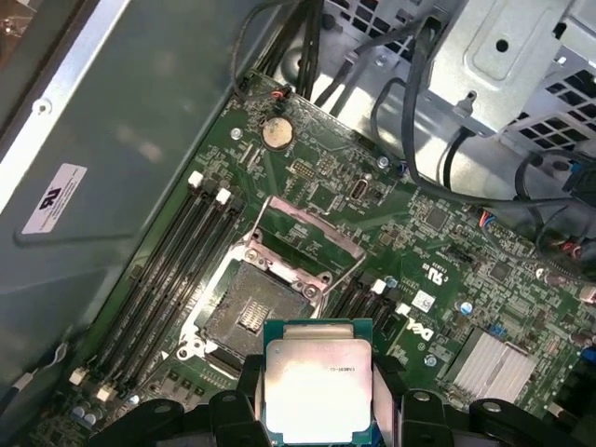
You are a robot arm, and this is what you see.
To grasp the round coin battery, what opening width is needed in millimetres? Return JSON.
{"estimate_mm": 20}
Give the depth of the green motherboard relative to the camera. (in millimetres) Return JSON.
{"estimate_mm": 256}
I want to know how far the open socket is from the camera. (in millimetres) Return JSON.
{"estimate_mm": 250}
Next, the distance between the open socket at (247, 312) and the round coin battery at (277, 133). (in millimetres) Return JSON.
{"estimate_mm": 122}
